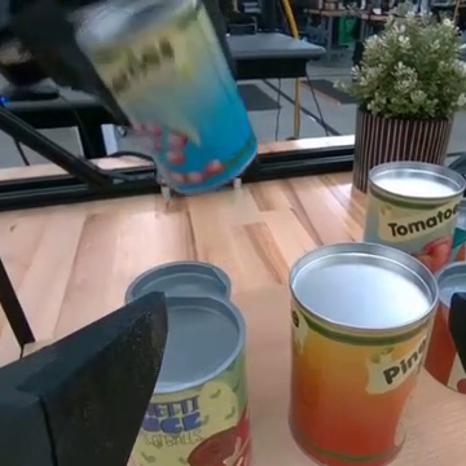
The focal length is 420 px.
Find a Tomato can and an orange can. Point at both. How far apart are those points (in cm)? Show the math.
Tomato can: at (416, 212), depth ≈ 27.6 cm
Orange can: at (363, 350), depth ≈ 17.2 cm
Difference in the image plane ≈ 8.4 cm
Depth difference = 27.6 − 17.2 = 10.4 cm
Total distance = √(difference in the image plane² + depth difference²) = √(8.4² + 10.4²) = 13.4 cm
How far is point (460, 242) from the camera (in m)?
0.320
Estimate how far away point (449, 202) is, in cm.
27.6
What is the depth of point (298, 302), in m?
0.182
